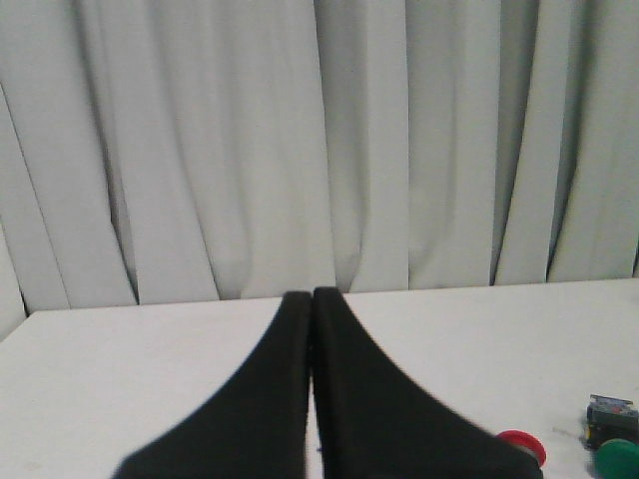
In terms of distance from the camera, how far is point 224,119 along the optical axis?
61.6 centimetres

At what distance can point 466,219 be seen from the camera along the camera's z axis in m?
0.666

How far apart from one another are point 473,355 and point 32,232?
1.868ft

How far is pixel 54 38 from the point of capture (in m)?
0.569

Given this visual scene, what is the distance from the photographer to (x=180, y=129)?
2.016ft

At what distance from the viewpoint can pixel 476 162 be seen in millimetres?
636

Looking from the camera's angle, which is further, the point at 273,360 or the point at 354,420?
the point at 273,360

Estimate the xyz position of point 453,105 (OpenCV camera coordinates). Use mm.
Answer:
(167, -142, 615)

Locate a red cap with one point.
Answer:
(523, 442)

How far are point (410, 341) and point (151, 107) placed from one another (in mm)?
418

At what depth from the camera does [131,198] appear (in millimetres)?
625

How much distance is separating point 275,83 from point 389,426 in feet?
1.845

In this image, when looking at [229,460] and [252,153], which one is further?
[252,153]

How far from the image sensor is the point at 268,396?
0.248ft

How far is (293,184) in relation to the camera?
0.632 metres

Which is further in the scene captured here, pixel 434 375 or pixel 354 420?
pixel 434 375

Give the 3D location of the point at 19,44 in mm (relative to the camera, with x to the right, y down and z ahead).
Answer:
(-343, -200, 567)

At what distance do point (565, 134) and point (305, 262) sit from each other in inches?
15.05
